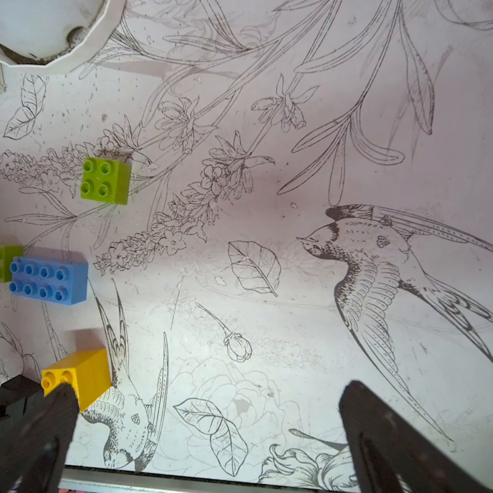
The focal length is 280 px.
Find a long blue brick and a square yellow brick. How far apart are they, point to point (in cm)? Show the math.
Long blue brick: pixel (46, 279), depth ≈ 23.5 cm
Square yellow brick: pixel (81, 370), depth ≈ 21.4 cm
Offset in the image plane ≈ 7.4 cm
Depth offset = 23.5 - 21.4 = 2.1 cm
Total distance = sqrt(offset in the image plane^2 + depth offset^2) = sqrt(7.4^2 + 2.1^2) = 7.7 cm
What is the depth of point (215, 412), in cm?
21.9
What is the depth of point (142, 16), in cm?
22.7
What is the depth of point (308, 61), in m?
0.195
